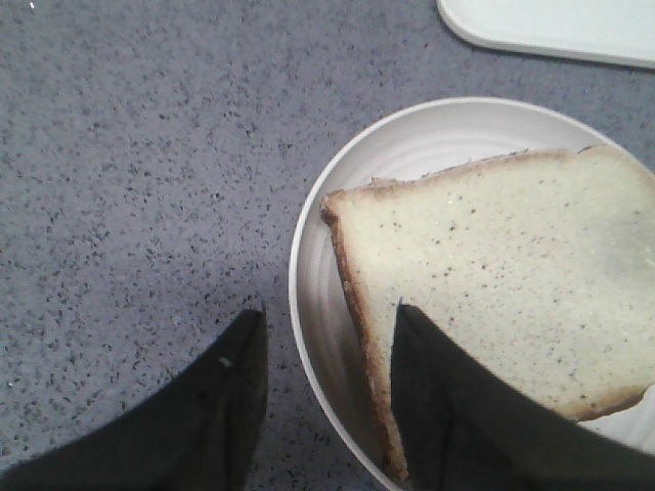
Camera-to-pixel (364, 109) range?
28.0 cm
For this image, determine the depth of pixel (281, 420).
21.5 cm
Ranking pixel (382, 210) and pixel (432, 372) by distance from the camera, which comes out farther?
pixel (382, 210)
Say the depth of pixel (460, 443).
7.6 cm
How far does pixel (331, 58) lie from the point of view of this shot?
29.0 cm
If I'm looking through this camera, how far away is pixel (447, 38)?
30.7 cm
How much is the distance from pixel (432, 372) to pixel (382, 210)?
12.0 cm
